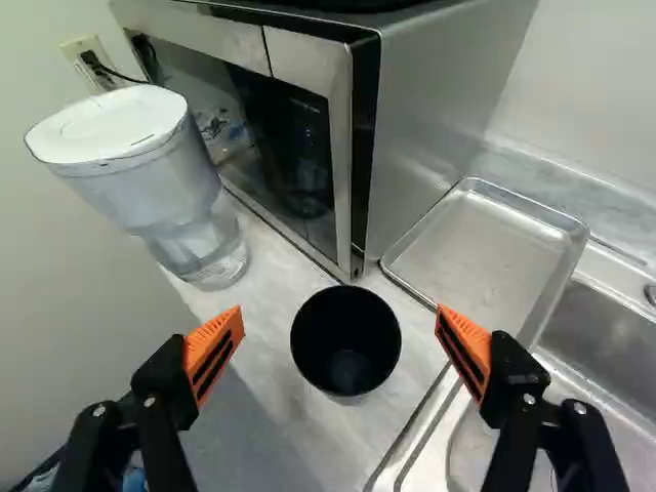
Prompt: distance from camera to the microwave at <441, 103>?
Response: That's 0.258 metres.

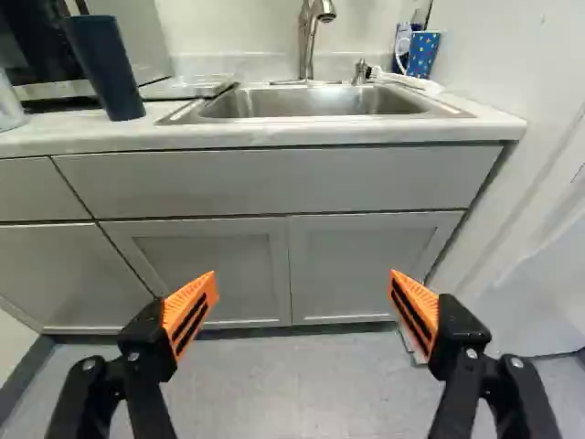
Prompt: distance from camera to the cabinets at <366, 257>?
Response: That's 0.616 metres.

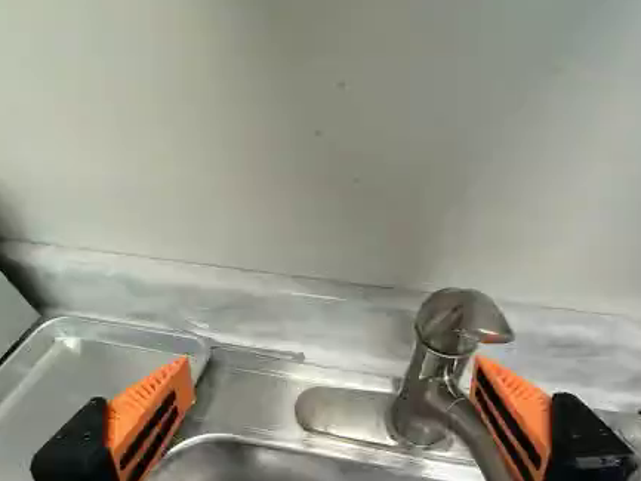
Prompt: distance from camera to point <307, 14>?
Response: That's 0.259 metres.

